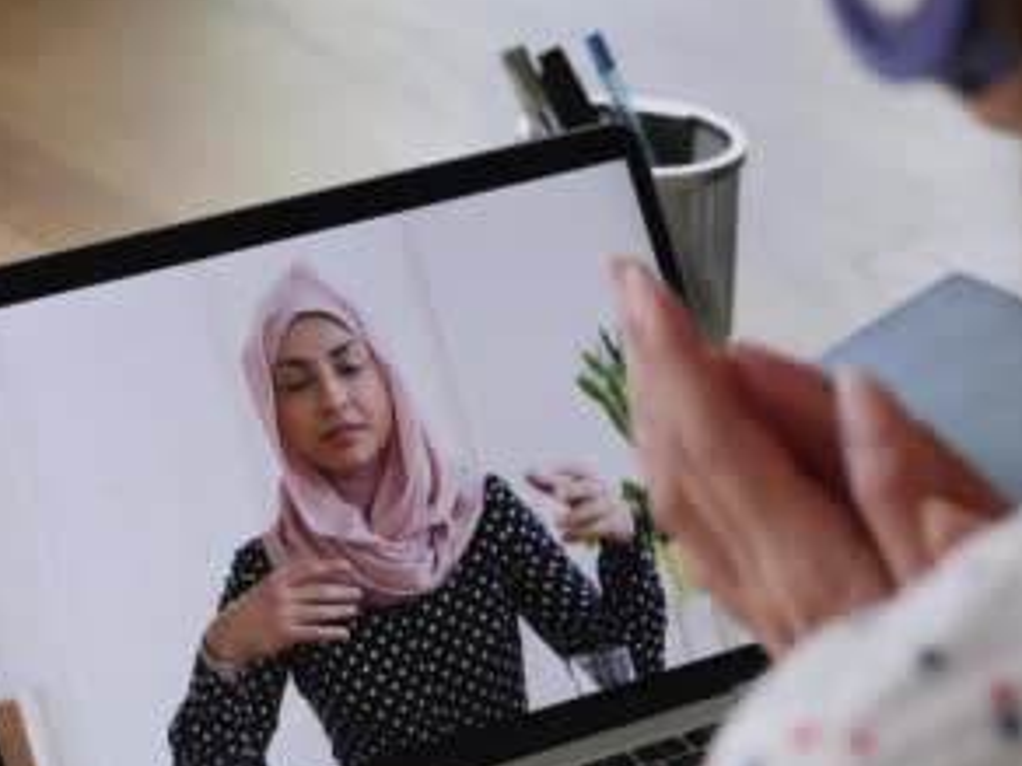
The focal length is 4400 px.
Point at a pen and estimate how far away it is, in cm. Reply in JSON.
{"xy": [617, 92], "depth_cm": 165.2}
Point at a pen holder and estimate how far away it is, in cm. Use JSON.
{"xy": [694, 197], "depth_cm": 165.6}
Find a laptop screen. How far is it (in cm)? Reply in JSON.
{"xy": [299, 505], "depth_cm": 151.8}
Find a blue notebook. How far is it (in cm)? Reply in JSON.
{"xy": [995, 379], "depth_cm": 166.2}
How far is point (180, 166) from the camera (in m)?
2.002
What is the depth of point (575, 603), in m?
1.543
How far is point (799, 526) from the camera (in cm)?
127.8
